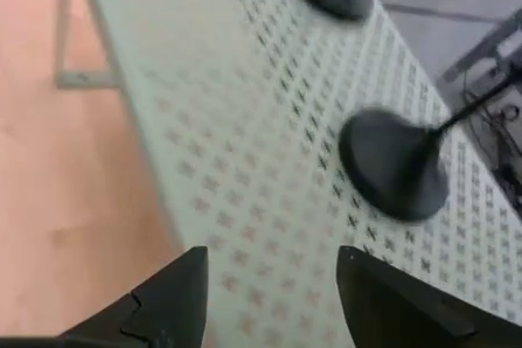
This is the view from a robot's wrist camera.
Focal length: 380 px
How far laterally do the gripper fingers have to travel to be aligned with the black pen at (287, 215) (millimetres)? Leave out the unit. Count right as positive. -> not found
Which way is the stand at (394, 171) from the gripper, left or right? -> right
